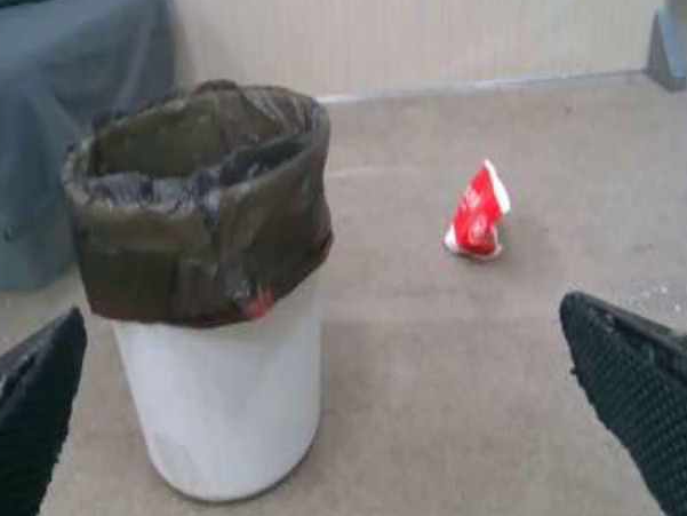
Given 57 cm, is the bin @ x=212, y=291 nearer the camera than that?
Yes
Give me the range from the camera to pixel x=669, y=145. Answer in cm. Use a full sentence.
Pixel x=669, y=145 appears at a camera distance of 113.9 cm.
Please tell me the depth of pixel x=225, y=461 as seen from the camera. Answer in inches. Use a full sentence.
The distance between the lens and pixel x=225, y=461 is 20.1 in.
